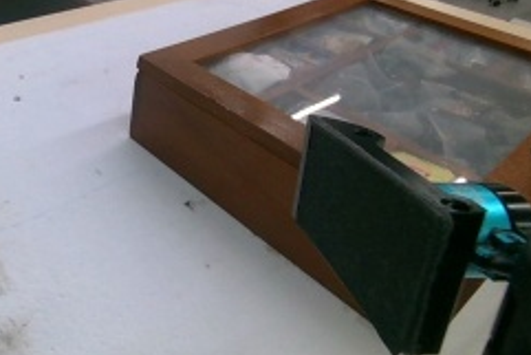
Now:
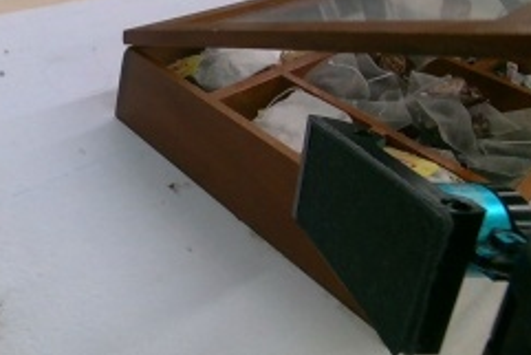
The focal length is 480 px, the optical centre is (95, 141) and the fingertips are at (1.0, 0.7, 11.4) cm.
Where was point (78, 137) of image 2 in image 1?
[94, 159]
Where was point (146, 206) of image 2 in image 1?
[163, 224]
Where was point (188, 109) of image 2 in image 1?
[200, 126]
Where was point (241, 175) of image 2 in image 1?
[255, 189]
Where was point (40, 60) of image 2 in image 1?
[55, 84]
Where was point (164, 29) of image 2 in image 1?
[176, 49]
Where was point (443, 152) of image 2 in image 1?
[457, 160]
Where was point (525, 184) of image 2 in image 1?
out of view
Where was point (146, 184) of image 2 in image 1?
[162, 202]
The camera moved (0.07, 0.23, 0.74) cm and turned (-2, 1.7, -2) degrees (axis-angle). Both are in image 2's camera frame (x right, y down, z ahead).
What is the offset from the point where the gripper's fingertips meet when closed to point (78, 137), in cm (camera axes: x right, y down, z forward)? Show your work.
Same point in image 1: (94, 159)
Lens distortion: small
With the camera's turn undone = (94, 159) rotated by (2, -1.7, 2) degrees = (79, 142)
Shift in y = 142 - 137 = 5 px, too small to triangulate
Estimated depth ~ 29.7 cm
Right of the camera = (x - centre x) * depth / focal length = (78 - 95) * 29.7 / 480 = -1.1 cm
Down from the camera = (y - centre y) * depth / focal length = (137 - 141) * 29.7 / 480 = -0.2 cm
Offset = (right, down, depth) - fingertips = (-1.1, -0.2, 29.7) - (1.0, 0.7, 11.4) = (-2.1, -0.9, 18.3) cm
If I closed now, would that point be between the fingertips? no
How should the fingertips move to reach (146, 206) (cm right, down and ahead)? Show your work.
Same point in image 1: (163, 224)
Lens distortion: small
With the camera's turn undone = (163, 224) rotated by (2, -1.7, 2) degrees = (146, 209)
Shift in y = 209 - 206 = 3 px, too small to triangulate
Estimated depth ~ 25.7 cm
Right of the camera = (x - centre x) * depth / focal length = (146 - 95) * 25.7 / 480 = 2.7 cm
Down from the camera = (y - centre y) * depth / focal length = (206 - 141) * 25.7 / 480 = 3.5 cm
Offset = (right, down, depth) - fingertips = (2.7, 3.5, 25.7) - (1.0, 0.7, 11.4) = (1.7, 2.8, 14.3) cm
If I closed now, would that point be between the fingertips? no
